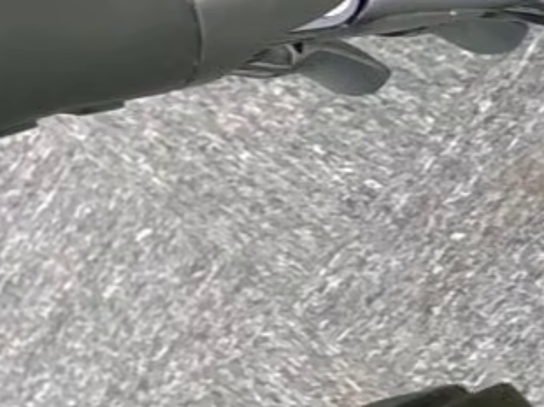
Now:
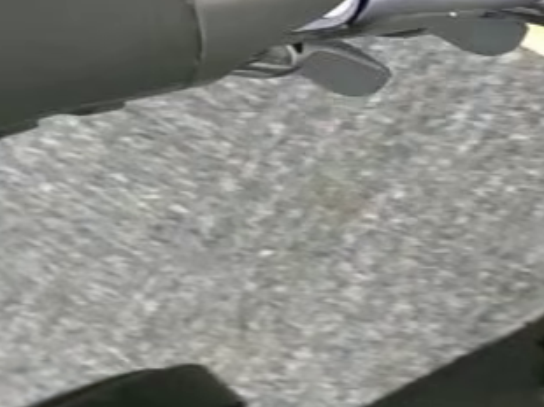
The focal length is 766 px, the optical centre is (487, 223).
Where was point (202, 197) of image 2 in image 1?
[398, 173]
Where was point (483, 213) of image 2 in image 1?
out of view
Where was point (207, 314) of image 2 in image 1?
[390, 295]
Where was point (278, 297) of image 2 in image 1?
[465, 283]
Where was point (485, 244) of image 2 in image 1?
out of view
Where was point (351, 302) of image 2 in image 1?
[543, 294]
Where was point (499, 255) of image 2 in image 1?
out of view
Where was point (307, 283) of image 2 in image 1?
[498, 270]
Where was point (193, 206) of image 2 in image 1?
[388, 182]
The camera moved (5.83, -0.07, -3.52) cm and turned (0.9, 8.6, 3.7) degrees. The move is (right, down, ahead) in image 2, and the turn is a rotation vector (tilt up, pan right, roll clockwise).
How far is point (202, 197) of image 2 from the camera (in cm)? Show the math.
Match in image 1: (398, 173)
Lens distortion: small
Corrected for the turn = (398, 173) rotated by (-0.9, -8.6, -3.7) degrees = (276, 194)
Disparity in x = 276 - 202 = 74 px
Pixels from centre = 276 - 487 = -211 px
Depth = (focal length · move right - pixels from centre · move ahead) / disparity = (766 · 5.83 - (-211) · (-3.52)) / 74 = (4465.78 - 742.72) / 74 = 3723.06 / 74 = 50.3 cm
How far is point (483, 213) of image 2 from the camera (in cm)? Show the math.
Match in image 1: out of view, so can't triangulate
Depth by eye ≈ 49.1 cm
